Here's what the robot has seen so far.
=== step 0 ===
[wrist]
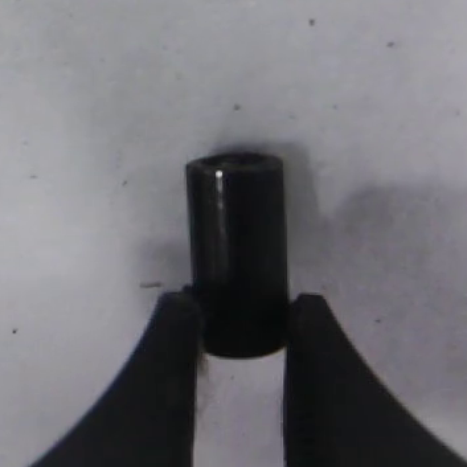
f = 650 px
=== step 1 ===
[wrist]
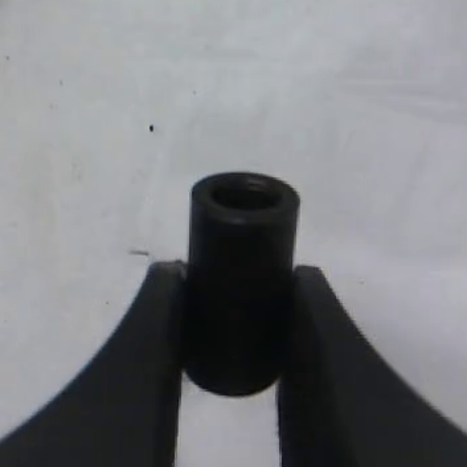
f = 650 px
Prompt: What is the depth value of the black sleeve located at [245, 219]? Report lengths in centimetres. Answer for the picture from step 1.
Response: 10.2 cm

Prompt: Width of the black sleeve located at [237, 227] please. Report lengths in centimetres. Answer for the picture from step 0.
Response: 1.7 cm

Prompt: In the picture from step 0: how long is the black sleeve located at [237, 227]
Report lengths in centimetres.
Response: 3.6 cm

